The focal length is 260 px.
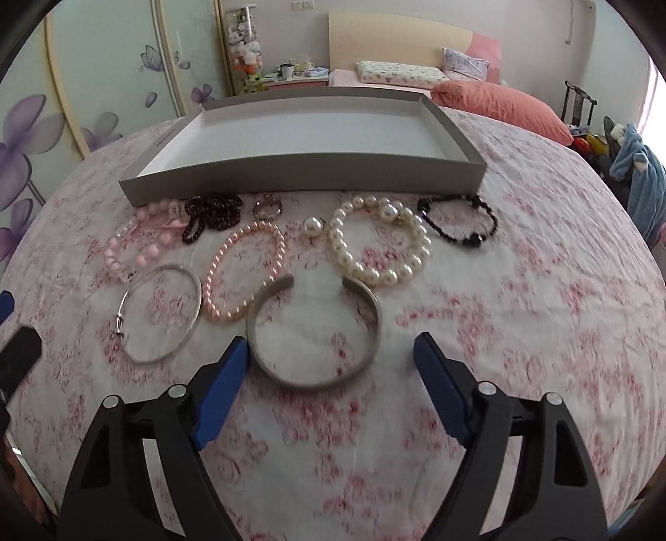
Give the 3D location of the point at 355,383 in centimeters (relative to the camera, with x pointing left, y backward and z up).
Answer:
(-1.1, -11.1, -5.3)

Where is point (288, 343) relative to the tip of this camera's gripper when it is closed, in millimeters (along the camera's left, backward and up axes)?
(23, 6, 0)

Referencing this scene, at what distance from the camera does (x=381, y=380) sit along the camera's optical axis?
11.1cm

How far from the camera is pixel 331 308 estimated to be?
5.30 inches

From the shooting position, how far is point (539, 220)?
0.577ft

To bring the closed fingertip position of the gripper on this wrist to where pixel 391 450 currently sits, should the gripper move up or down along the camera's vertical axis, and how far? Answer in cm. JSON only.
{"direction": "down", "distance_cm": 4.3}

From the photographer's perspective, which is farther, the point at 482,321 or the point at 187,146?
the point at 187,146

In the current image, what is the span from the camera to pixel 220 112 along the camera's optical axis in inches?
11.90

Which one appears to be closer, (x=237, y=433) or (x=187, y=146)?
(x=237, y=433)

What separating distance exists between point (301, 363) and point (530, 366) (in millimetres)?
129

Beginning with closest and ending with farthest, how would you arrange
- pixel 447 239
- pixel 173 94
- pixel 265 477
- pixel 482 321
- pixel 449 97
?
1. pixel 265 477
2. pixel 482 321
3. pixel 447 239
4. pixel 449 97
5. pixel 173 94

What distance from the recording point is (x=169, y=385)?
0.107m

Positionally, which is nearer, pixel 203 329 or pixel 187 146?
pixel 203 329

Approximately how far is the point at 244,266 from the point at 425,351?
113 millimetres

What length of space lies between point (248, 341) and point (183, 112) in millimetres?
1740

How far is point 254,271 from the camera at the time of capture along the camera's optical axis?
150 millimetres

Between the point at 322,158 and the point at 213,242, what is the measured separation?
96 mm

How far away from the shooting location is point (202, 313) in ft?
0.438

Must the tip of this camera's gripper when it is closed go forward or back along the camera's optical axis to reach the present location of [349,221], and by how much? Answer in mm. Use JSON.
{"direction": "forward", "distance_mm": 44}

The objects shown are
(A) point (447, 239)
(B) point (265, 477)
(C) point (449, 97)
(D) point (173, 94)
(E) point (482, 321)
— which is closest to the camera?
(B) point (265, 477)

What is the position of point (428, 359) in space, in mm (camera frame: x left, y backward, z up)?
(-40, -97, -37)

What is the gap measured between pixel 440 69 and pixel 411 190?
2227 mm

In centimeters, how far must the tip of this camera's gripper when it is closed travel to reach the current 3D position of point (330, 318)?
1.2

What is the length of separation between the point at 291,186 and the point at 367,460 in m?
0.183

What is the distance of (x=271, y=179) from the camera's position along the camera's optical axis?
0.595 ft

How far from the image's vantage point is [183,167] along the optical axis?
0.167 metres

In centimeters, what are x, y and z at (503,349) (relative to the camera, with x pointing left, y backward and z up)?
(-9.5, -11.5, -4.4)
